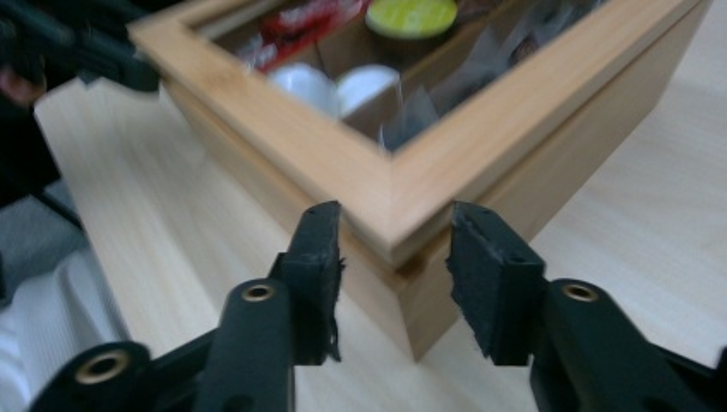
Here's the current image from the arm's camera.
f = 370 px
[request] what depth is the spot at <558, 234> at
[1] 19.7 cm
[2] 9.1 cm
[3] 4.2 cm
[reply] 1
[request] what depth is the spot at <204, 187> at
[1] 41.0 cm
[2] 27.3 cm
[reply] 2
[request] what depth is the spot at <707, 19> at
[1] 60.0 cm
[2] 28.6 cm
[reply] 2
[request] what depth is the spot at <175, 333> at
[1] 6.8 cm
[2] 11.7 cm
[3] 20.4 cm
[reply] 3
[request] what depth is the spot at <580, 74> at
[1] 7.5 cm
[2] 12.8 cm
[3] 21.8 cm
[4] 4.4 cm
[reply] 2
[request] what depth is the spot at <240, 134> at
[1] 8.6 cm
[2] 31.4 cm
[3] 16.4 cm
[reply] 3
